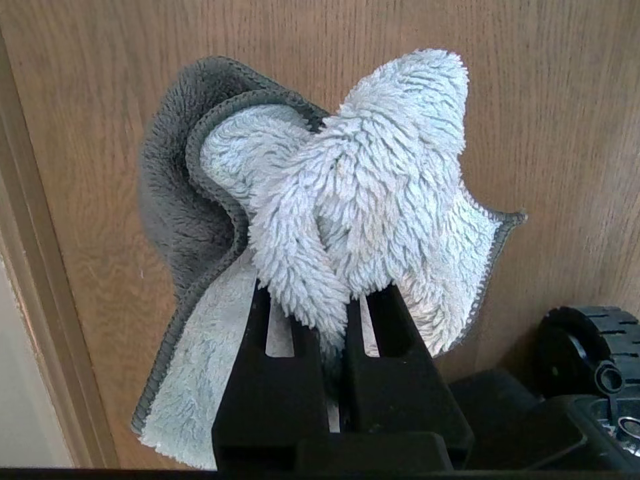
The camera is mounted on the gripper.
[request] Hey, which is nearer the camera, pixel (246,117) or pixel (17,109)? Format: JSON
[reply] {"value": "pixel (246,117)"}
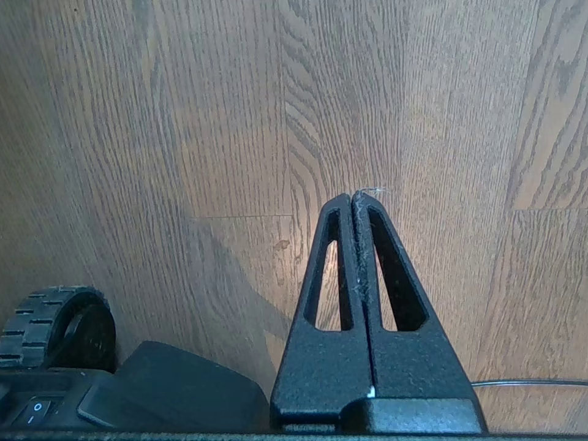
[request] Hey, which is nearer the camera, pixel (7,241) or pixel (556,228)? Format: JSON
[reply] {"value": "pixel (556,228)"}
